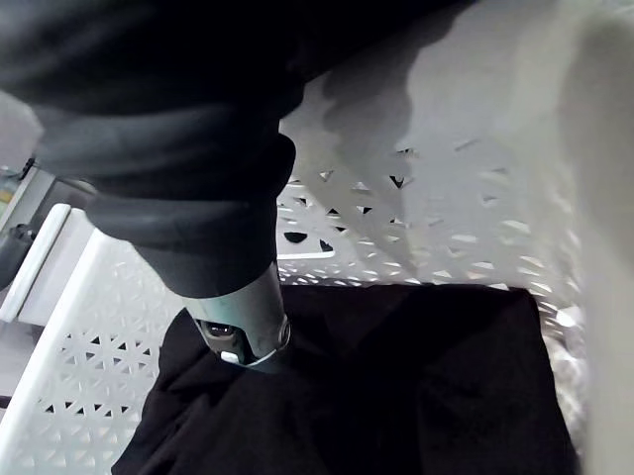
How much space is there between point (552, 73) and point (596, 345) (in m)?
0.092

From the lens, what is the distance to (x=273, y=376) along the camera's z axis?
123 millimetres

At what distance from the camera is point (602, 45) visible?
63mm

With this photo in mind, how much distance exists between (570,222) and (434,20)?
0.378 ft

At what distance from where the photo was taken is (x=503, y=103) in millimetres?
72

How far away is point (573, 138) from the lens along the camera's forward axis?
87 mm

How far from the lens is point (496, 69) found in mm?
76

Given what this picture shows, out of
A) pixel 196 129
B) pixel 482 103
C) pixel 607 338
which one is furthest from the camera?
pixel 607 338

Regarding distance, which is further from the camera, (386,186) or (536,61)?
(386,186)

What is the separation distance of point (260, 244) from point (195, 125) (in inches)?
1.74

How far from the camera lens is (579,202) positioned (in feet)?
0.376

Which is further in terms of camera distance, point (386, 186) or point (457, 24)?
point (386, 186)

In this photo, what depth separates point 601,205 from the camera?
109mm

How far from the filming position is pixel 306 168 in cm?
10.9

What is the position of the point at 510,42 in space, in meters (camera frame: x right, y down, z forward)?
(0.048, -0.049, 0.070)

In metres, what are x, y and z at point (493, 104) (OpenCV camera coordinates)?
(0.043, -0.034, 0.070)

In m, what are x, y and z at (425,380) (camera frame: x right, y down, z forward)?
(0.065, 0.073, 0.165)

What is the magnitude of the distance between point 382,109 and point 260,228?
0.147 feet

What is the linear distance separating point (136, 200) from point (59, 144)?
0.047 feet

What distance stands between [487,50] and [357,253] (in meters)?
0.094

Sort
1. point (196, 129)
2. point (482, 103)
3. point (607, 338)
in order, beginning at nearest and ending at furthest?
point (196, 129) < point (482, 103) < point (607, 338)

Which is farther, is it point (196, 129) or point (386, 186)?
point (386, 186)

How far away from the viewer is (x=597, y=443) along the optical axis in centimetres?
8.5
